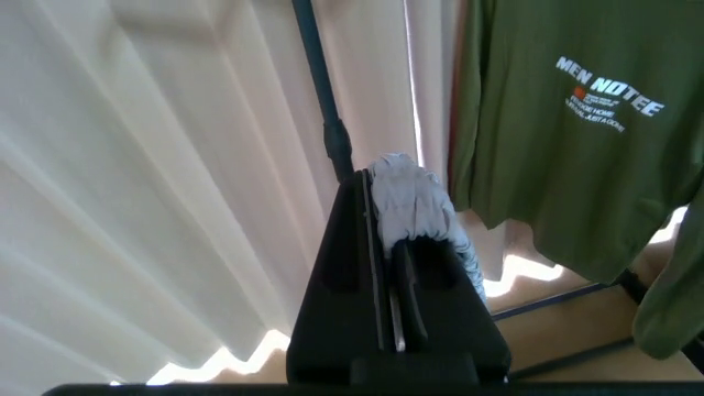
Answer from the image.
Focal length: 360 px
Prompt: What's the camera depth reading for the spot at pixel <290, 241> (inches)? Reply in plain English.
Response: 35.4 inches from the camera.

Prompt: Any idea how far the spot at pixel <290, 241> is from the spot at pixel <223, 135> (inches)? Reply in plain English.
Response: 13.6 inches

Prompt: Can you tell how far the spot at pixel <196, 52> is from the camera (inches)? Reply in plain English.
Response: It's 21.6 inches away.

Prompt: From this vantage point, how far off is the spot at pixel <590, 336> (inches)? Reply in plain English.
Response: That's 40.1 inches.

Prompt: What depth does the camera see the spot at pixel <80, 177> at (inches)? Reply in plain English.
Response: 25.3 inches or so.

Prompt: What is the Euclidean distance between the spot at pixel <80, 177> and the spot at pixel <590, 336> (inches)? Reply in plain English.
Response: They're about 51.7 inches apart.

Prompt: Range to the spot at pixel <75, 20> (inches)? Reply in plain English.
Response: It's about 19.0 inches away.

